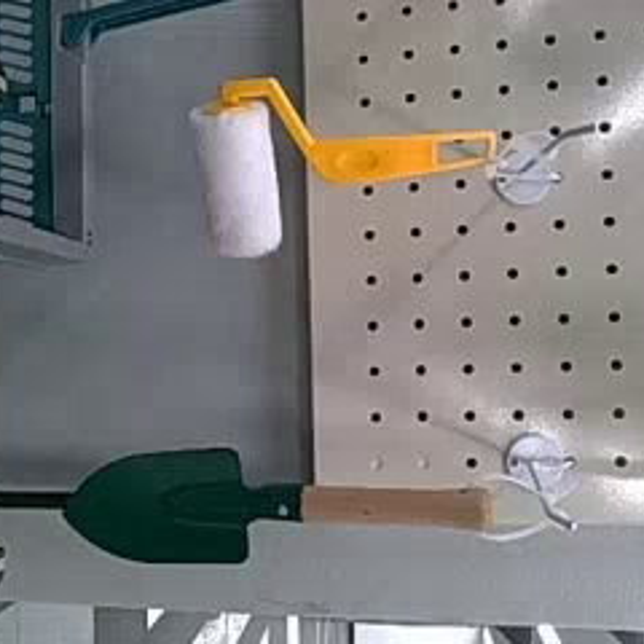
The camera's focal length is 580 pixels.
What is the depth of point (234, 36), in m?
0.422
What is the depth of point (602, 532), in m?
0.374
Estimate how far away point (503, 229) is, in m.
0.360
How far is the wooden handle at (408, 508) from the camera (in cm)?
26.7
